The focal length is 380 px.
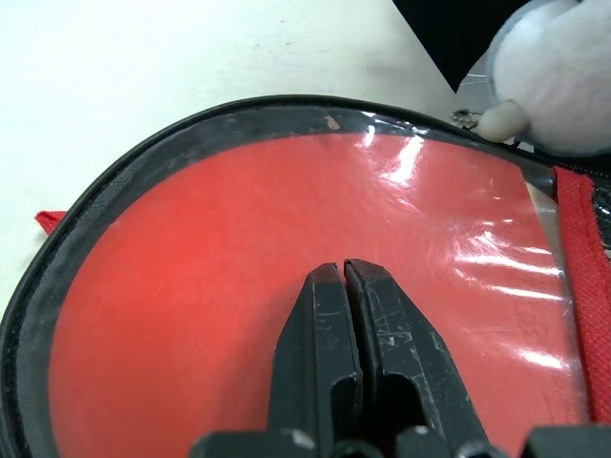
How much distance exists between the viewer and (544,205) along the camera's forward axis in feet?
0.433

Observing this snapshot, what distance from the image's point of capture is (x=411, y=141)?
0.145 metres

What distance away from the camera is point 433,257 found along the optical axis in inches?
4.61

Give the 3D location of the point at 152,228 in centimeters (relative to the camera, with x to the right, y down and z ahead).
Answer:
(-4.6, -0.1, 11.3)

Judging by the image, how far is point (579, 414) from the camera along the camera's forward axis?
9.2 centimetres

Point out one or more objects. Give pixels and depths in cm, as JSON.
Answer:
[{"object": "table tennis paddle", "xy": [209, 287], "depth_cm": 10.5}]

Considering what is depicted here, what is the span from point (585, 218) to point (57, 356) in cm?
16.3

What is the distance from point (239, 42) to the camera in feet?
0.741

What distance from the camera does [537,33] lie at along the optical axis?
134mm

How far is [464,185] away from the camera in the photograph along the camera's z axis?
0.134 m

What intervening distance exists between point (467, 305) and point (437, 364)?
0.052 metres

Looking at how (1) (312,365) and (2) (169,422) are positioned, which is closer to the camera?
(1) (312,365)

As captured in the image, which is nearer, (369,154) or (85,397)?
(85,397)

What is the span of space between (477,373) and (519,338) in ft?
0.056

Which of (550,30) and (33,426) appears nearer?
(33,426)

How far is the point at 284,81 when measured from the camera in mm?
202

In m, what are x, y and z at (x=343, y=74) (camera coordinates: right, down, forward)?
(0.021, -0.086, 0.206)
